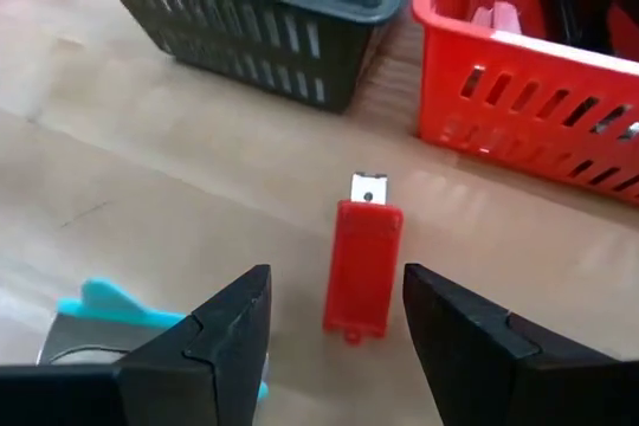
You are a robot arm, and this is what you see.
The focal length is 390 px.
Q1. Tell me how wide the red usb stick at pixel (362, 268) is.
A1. 1.6 cm

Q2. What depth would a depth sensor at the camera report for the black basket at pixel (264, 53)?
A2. 13.1 cm

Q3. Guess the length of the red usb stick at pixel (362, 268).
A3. 4.8 cm

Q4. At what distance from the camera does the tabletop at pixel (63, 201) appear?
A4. 13.7 cm

